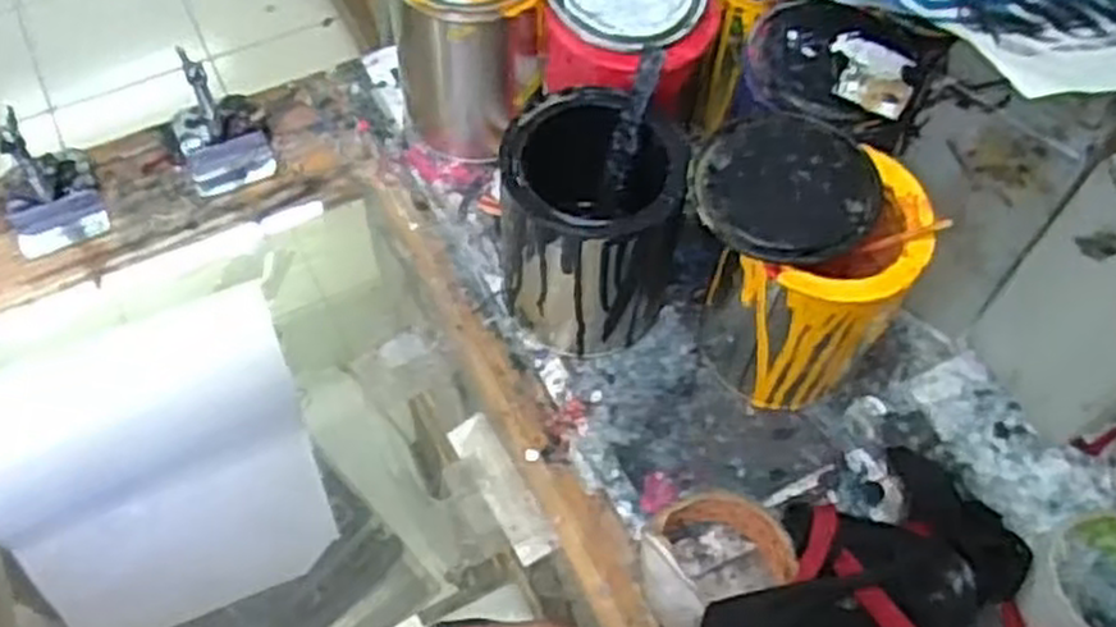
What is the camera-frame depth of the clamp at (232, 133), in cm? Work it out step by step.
Edges: (180, 46), (235, 189)
Actual span across the line of sight ≈ 11.4 cm
Span in pixels = √((235 − 180)² + (189 − 46)²) = 153 px
Focal length ≈ 980 px
Depth = focal length × actual span ÷ span in pixels = 980 × 11.4 ÷ 153 = 73.0 cm
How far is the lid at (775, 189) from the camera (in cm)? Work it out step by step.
Edges: (690, 189), (882, 189)
Actual span across the line of sight ≈ 10.8 cm
Span in pixels = 882 − 690 = 192 px
Depth = focal length × actual span ÷ span in pixels = 980 × 10.8 ÷ 192 = 55.1 cm
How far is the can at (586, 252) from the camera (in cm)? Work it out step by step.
Edges: (589, 87), (589, 355)
Actual span across the line of sight ≈ 17.0 cm
Span in pixels = 355 − 87 = 268 px
Depth = focal length × actual span ÷ span in pixels = 980 × 17.0 ÷ 268 = 62.2 cm
